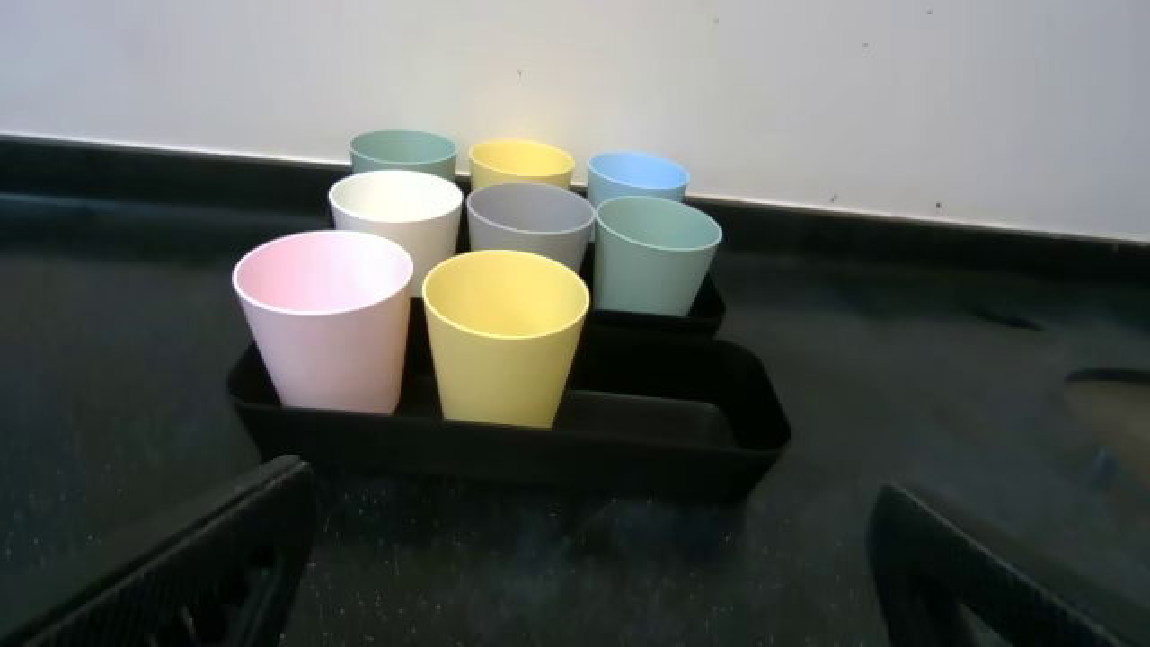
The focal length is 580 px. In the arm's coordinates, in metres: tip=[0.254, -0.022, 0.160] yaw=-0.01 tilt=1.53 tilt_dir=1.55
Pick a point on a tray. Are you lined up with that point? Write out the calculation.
Tray: at (721, 423)
Going straight down, the gripper lands: below the image
Offset right in the image ≈ 0.093 m
Offset up in the image ≈ 0.198 m
Image right, in the arm's axes = (cos(yaw), sin(yaw)) = (cos(-0.01), sin(-0.01)) = (1.000, -0.010)
Image up, in the arm's axes = (-sin(yaw), cos(yaw)) = (0.010, 1.000)
Move = offset right · image right + offset up · image up = 0.093 · (1.000, -0.010) + 0.198 · (0.010, 1.000) = (0.095, 0.197) m
Goal = tip + move = (0.254, -0.022) + (0.095, 0.197) = (0.349, 0.175) m
Length of the move = √(0.095² + 0.197²) = 0.219 m
Lined up (within 0.02 m)? 0.219 ≥ 0.02, so no
